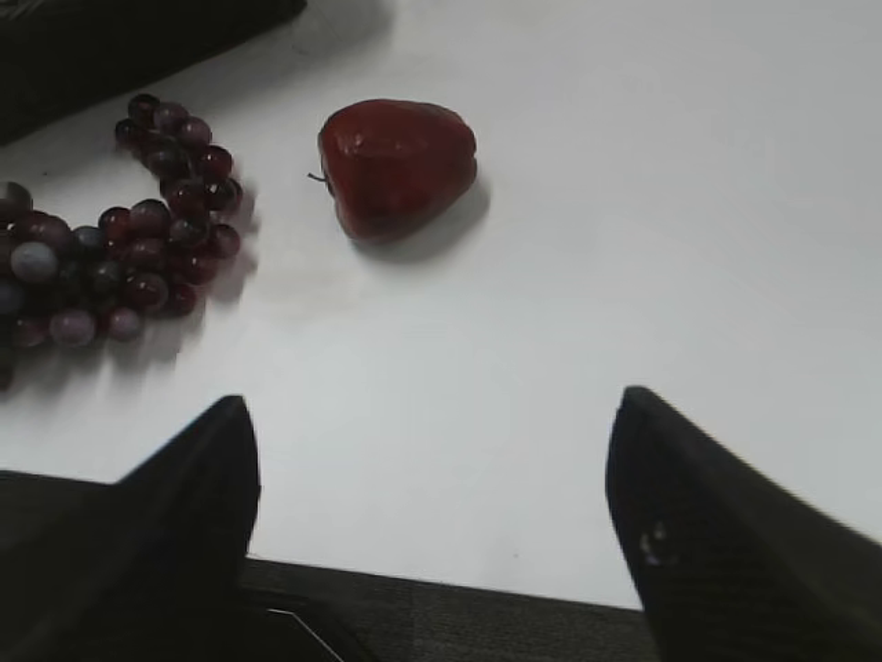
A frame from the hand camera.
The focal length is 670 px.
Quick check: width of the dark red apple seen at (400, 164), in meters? 0.08 m
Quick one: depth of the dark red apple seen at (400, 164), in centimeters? 32 cm
